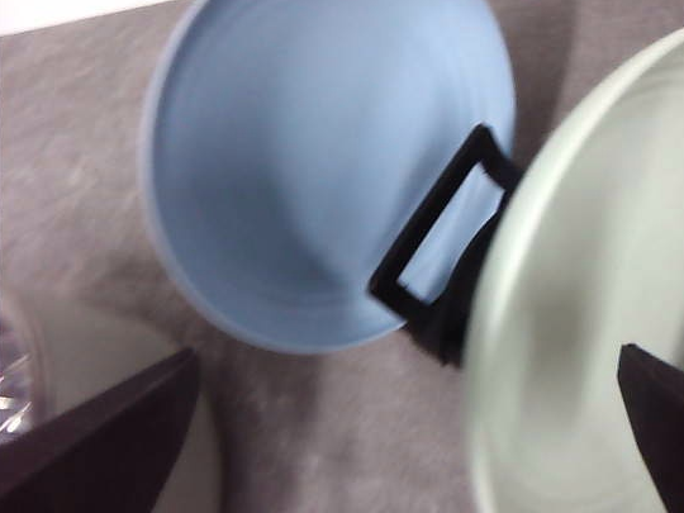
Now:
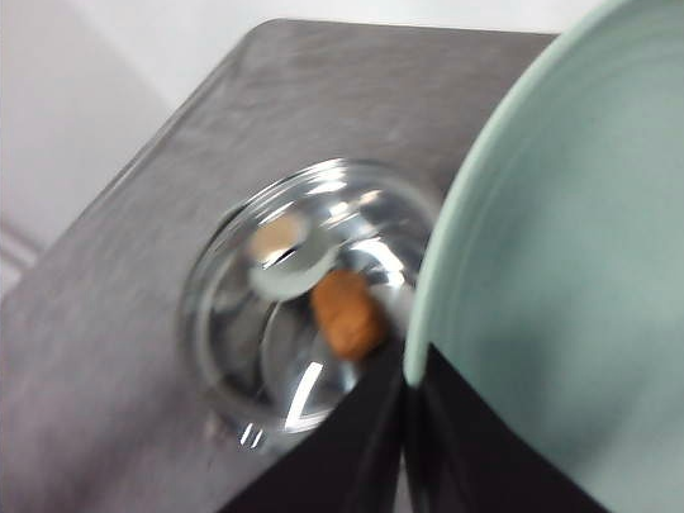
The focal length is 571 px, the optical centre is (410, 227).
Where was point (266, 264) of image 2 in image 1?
out of view
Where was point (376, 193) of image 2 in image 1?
out of view
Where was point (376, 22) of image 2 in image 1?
[38, 29]
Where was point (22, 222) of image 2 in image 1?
out of view
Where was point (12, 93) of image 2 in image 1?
out of view
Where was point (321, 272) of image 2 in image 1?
out of view
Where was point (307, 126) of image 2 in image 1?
out of view
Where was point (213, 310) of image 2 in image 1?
out of view
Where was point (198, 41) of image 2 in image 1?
out of view
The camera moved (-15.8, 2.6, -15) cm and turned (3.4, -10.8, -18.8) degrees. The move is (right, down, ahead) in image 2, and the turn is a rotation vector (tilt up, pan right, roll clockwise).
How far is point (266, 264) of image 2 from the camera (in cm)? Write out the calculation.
In image 1: out of view, so can't triangulate
Estimated depth ≈ 39.9 cm
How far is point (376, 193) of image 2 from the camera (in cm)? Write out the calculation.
In image 1: out of view, so can't triangulate
Estimated depth ≈ 49.0 cm
